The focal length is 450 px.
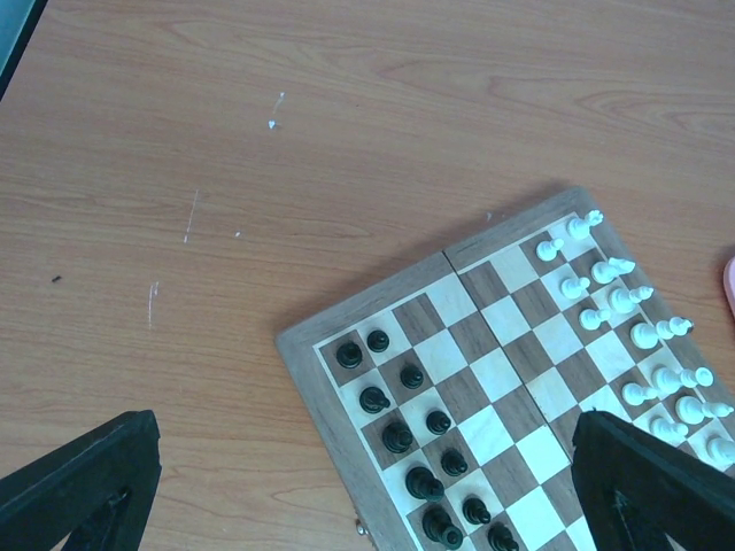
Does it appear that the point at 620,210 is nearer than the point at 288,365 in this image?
No

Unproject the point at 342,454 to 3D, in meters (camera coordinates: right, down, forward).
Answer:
(-0.013, 0.115, 0.294)

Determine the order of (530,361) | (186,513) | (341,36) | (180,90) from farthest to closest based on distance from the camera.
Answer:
(341,36) > (180,90) > (530,361) > (186,513)

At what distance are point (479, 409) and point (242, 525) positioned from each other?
0.177 metres

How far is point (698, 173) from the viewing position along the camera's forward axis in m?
0.430

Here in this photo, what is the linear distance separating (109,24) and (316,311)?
1.067 ft

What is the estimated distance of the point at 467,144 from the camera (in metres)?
0.408

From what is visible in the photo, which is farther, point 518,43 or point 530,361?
point 518,43

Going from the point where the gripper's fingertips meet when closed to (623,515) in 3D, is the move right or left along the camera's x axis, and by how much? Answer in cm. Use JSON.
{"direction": "right", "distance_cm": 4.6}

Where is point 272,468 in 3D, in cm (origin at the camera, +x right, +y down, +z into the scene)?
(-6.2, 13.2, 30.8)

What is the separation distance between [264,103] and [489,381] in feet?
0.980

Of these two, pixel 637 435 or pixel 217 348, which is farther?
pixel 217 348

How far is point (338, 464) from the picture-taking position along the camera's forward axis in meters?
0.292

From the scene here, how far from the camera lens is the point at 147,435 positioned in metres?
0.091

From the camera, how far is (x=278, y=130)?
0.389m

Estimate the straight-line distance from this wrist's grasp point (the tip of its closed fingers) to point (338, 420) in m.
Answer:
0.214

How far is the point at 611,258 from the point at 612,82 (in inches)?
8.97

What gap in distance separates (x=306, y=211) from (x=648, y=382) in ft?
0.966

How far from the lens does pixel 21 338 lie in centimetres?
31.4

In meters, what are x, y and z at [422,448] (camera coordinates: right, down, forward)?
(0.039, 0.114, 0.301)

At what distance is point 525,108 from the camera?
429mm

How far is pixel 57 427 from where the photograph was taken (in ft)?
0.984

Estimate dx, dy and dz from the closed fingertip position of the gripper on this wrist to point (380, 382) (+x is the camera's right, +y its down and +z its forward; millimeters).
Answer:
(11, 38, 215)

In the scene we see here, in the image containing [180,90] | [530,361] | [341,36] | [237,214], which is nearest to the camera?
[530,361]

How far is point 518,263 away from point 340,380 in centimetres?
16.5

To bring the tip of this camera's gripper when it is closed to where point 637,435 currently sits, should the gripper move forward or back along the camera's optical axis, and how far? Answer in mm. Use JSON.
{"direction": "back", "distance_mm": 17}

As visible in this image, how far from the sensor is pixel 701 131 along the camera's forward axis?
0.446 metres
